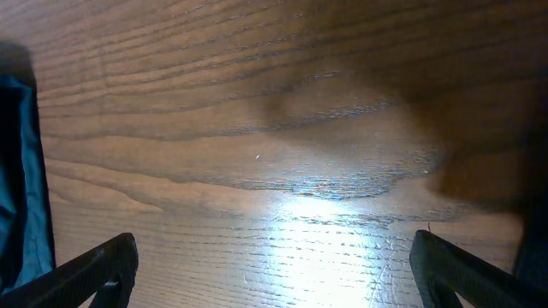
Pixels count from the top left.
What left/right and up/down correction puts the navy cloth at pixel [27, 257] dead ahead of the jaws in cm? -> 24 centimeters left and 13 centimeters down.
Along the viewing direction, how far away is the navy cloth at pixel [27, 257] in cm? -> About 27 centimeters.
